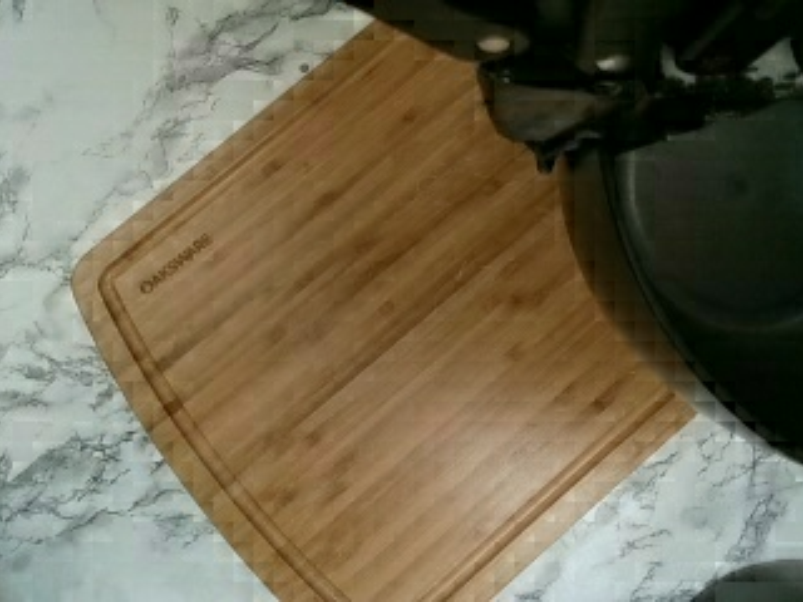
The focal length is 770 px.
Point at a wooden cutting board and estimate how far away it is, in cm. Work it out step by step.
Position in the image: (382, 364)
Edge pixels: (221, 146), (543, 547)
Apparent size = sqrt((543 - 221)^2 + (547 - 146)^2) = 514 px
Actual size ≈ 29.6 cm
Depth = focal length * actual size / apparent size = 770 * 29.6 / 514 = 44.3 cm
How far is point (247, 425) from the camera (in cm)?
43.3
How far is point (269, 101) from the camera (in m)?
0.473
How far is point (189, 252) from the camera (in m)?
0.454
